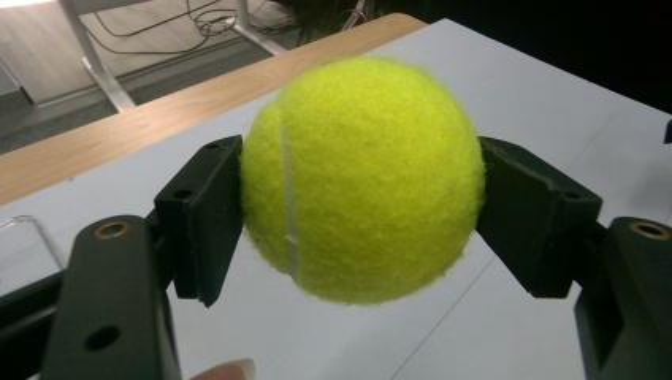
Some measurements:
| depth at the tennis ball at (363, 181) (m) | 0.081 |
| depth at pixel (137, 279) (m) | 0.060 |
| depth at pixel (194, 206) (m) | 0.074 |
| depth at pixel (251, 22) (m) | 2.060 |
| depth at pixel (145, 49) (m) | 1.778 |
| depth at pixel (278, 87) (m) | 0.460 |
